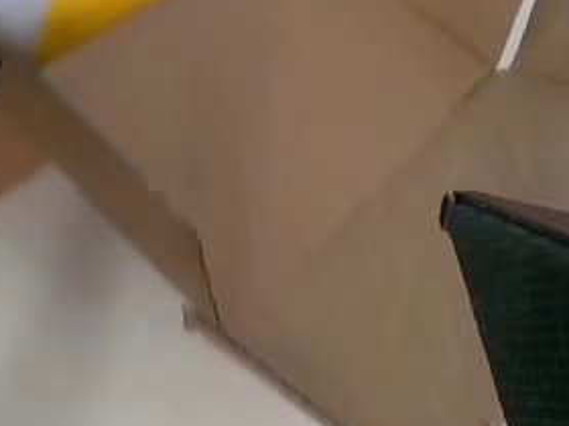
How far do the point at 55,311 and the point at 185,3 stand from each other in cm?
10.1

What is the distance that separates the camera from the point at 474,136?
10.89 inches

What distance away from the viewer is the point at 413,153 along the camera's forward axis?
26.2 cm

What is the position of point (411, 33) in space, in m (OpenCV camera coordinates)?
(0.043, -0.062, 0.285)

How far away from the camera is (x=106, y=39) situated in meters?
0.21

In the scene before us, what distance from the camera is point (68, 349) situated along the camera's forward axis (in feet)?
0.76

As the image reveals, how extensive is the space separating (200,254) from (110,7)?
90 millimetres

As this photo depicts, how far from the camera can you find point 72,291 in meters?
0.24

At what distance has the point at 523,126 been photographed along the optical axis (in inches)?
11.09

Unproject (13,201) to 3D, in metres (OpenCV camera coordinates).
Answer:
(-0.089, -0.003, 0.253)

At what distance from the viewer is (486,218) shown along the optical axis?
100 millimetres

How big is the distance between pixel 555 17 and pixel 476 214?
20.5 cm

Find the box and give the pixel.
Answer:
[313,96]

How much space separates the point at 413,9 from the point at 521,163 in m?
0.07

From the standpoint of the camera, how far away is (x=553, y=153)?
27.6 cm
